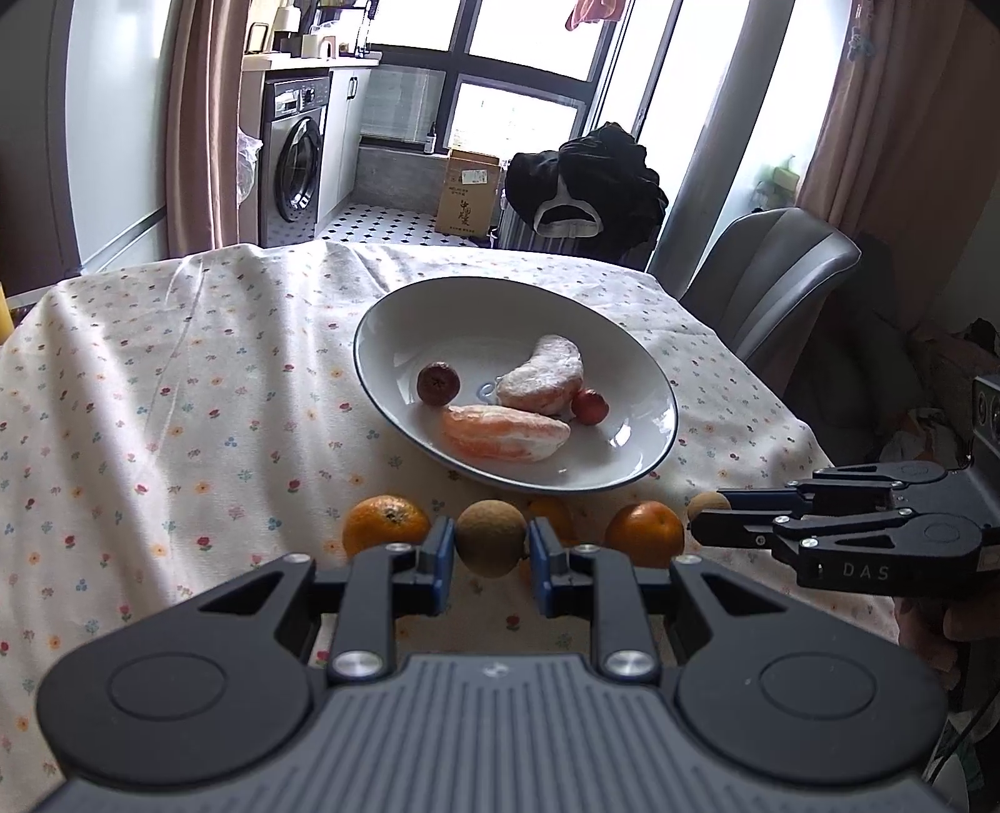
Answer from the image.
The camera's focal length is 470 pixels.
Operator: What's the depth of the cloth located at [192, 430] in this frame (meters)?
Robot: That's 0.229 meters.
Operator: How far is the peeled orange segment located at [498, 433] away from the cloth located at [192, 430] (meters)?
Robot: They're about 0.179 meters apart.
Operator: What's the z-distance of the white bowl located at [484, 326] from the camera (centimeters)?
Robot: 34.5 centimeters from the camera.
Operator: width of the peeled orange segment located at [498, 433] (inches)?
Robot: Probably around 1.2 inches.
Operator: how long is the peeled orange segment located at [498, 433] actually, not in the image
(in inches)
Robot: Maybe 2.8 inches.
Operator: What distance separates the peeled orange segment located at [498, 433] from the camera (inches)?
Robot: The camera is 9.9 inches from the peeled orange segment located at [498, 433].
